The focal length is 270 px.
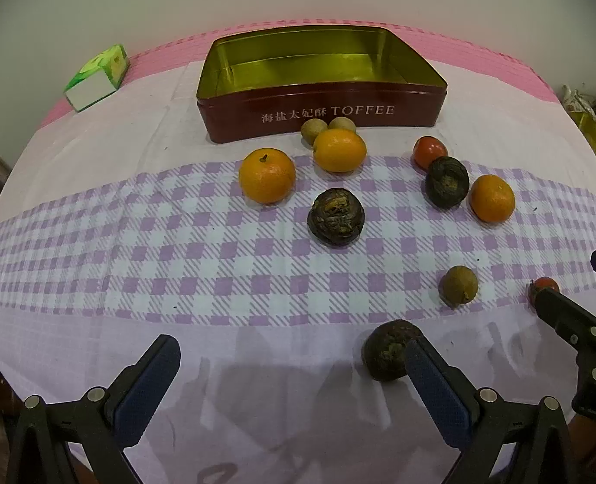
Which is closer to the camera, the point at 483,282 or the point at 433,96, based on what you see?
the point at 483,282

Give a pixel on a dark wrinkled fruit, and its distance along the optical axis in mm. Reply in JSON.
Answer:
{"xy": [390, 349], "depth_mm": 130}

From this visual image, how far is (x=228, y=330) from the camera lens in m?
0.162

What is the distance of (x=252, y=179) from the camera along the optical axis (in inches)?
7.04

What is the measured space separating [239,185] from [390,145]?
13.8 centimetres

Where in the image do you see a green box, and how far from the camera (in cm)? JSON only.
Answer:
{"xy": [98, 76], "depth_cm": 29.8}

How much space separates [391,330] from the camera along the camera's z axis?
5.36 inches

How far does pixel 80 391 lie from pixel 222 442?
13.2 centimetres

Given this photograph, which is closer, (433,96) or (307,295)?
(307,295)

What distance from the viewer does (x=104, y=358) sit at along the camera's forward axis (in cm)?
15.4

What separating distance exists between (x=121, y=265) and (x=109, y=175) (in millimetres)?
114

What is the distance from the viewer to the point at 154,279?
0.179 meters

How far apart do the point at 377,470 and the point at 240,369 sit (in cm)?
11.0

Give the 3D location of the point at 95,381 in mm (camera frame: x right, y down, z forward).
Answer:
(-160, 107, 145)

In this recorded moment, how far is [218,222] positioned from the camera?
0.190 m

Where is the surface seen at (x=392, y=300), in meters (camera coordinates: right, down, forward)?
(0.059, 0.036, 0.158)

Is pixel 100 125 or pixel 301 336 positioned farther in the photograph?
pixel 100 125

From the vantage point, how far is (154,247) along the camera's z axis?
0.188 metres

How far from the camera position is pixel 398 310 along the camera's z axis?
155 mm
